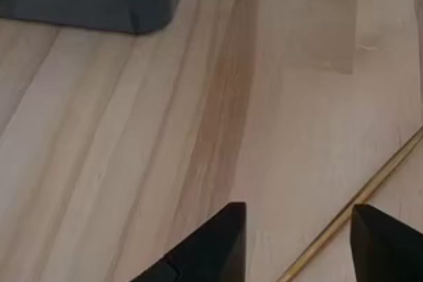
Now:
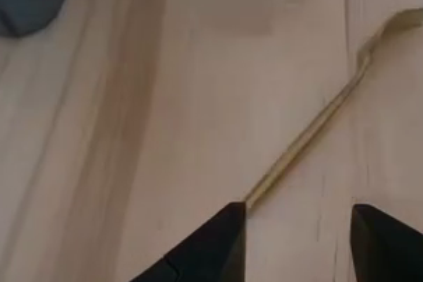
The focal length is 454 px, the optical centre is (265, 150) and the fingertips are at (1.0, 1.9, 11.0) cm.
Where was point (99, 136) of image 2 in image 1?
[200, 150]
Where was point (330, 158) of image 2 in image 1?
[406, 191]
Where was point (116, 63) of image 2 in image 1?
[214, 84]
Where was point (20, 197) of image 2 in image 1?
[130, 203]
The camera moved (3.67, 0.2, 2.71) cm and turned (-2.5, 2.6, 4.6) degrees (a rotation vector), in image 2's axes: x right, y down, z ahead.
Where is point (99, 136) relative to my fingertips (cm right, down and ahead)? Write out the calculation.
In image 1: (200, 150)
Lens distortion: small
Without the rotation = (200, 150) rotated by (2.5, -2.6, -4.6) degrees = (178, 136)
Parallax in x = 178 - 99 = 79 px
Pixels from centre = 178 - 265 = -87 px
Depth = (focal length · move right - pixels from centre · move ahead) / parallax = (454 · 3.67 - (-87) · 2.71) / 79 = (1666.18 - (-235.77)) / 79 = 1901.95 / 79 = 24.1 cm
Right of the camera = (x - centre x) · depth / focal length = (99 - 265) · 24.1 / 454 = -8.8 cm
Down from the camera = (y - centre y) · depth / focal length = (136 - 150) · 24.1 / 454 = -0.7 cm
From the fingertips = (right, down, depth) - fingertips = (-8.8, -0.7, 24.1) - (1.0, 1.9, 11.0) = (-9.8, -2.6, 13.1) cm
Between the fingers? no
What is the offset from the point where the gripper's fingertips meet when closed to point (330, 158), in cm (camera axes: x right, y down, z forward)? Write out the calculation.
In image 1: (406, 191)
Lens distortion: small
Without the rotation = (406, 191) rotated by (2.5, -2.6, -4.6) degrees = (385, 160)
Parallax in x = 385 - 330 = 55 px
Pixels from centre = 385 - 265 = 120 px
Depth = (focal length · move right - pixels from centre · move ahead) / parallax = (454 · 3.67 - 120 · 2.71) / 55 = (1666.18 - 325.2) / 55 = 1340.98 / 55 = 24.4 cm
Right of the camera = (x - centre x) · depth / focal length = (330 - 265) · 24.4 / 454 = 3.5 cm
Down from the camera = (y - centre y) · depth / focal length = (158 - 150) · 24.4 / 454 = 0.4 cm
From the fingertips = (right, down, depth) - fingertips = (3.5, 0.4, 24.4) - (1.0, 1.9, 11.0) = (2.5, -1.5, 13.4) cm
Between the fingers? no
